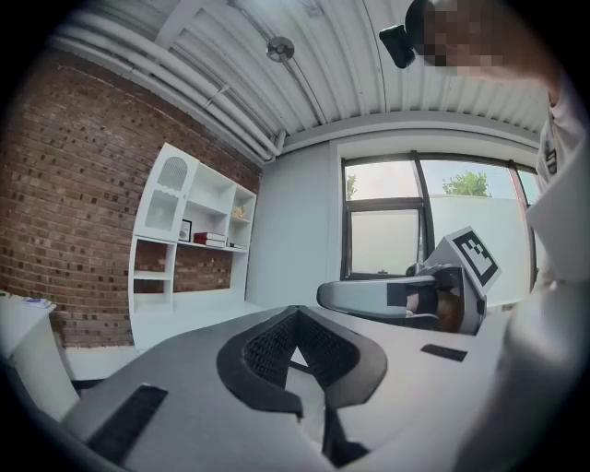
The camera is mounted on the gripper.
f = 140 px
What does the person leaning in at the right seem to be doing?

Handling or setting up gripper equipment

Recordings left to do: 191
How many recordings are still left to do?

There are 191 recordings left to do.

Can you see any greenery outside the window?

Yes, some treetops

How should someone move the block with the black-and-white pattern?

Hold its edges, keeping the pattern uncovered

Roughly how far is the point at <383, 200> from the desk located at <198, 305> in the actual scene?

2.15 m

